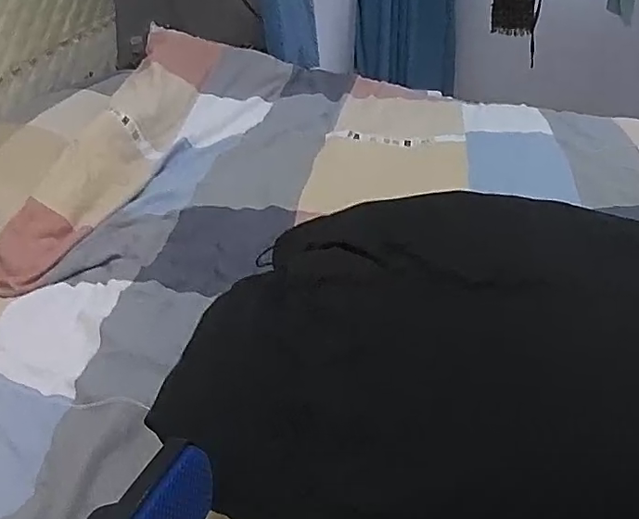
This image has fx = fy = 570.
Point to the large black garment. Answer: (509, 391)
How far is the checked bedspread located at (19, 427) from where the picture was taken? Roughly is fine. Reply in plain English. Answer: The camera is 47 centimetres from the checked bedspread located at (19, 427).
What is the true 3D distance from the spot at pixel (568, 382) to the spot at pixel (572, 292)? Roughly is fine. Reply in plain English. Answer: Close to 8 centimetres.
